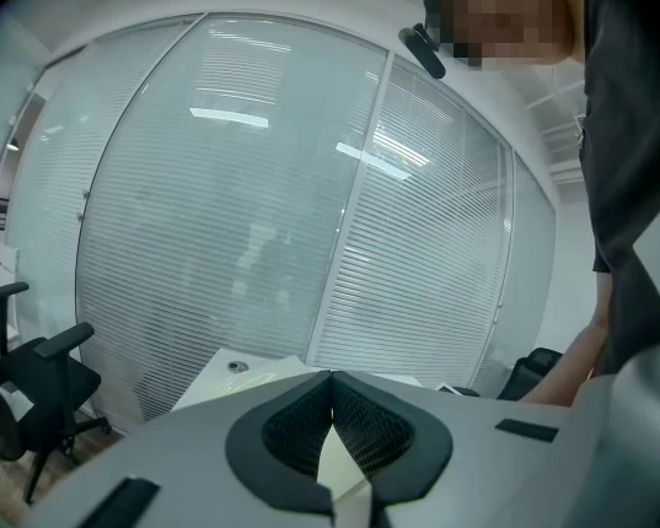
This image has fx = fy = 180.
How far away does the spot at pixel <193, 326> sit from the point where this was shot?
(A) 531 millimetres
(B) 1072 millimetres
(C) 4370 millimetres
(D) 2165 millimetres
A
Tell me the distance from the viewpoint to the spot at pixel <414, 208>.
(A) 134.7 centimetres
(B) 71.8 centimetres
B
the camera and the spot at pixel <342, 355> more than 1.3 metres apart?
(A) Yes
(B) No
B
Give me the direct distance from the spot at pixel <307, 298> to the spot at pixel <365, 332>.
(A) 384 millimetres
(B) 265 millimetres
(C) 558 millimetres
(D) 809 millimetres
B
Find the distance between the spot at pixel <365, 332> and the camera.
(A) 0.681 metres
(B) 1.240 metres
A
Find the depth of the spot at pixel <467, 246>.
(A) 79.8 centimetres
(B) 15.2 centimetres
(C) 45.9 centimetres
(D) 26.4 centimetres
A
